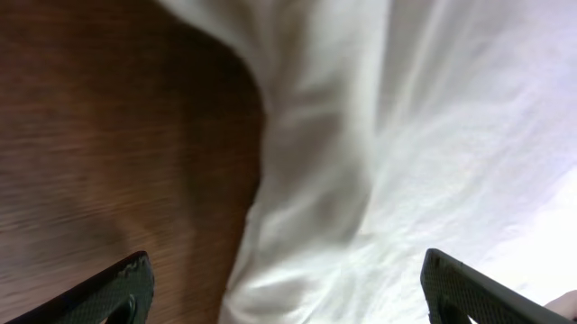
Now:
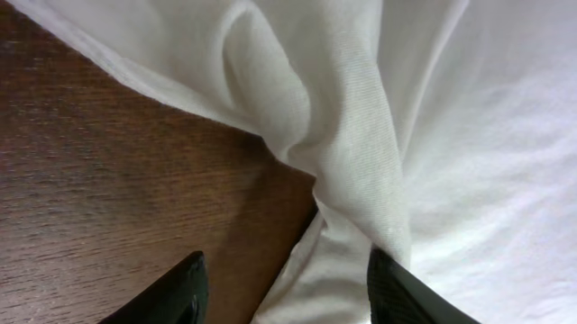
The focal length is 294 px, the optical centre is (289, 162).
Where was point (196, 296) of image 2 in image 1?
on the gripper
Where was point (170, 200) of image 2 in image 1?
[153, 155]
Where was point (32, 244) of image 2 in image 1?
out of view
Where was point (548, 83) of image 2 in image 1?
[511, 39]
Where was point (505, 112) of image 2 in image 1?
[477, 65]
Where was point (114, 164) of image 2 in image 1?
[81, 109]
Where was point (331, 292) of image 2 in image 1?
[323, 252]
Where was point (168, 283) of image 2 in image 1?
on the gripper
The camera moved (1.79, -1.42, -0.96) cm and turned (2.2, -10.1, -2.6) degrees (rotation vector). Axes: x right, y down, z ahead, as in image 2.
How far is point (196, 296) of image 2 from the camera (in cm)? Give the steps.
Match in image 1: it moves with the camera, so can't triangulate
Estimated depth ≈ 8.4 cm
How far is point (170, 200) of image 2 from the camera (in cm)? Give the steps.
Match in image 1: (153, 155)
Lens distortion: small
With the camera's turn undone = (153, 155) rotated by (-2.2, 10.1, 2.6) degrees = (212, 162)
Disparity in x = 212 − 170 = 42 px
Pixels from centre = 212 − 289 = -77 px
Depth = (focal length × move right − pixels from centre × move ahead) ÷ disparity = (294 × 1.79 − (-77) × (-0.96)) ÷ 42 = (526.26 − 73.92) ÷ 42 = 452.34 ÷ 42 = 10.8 cm
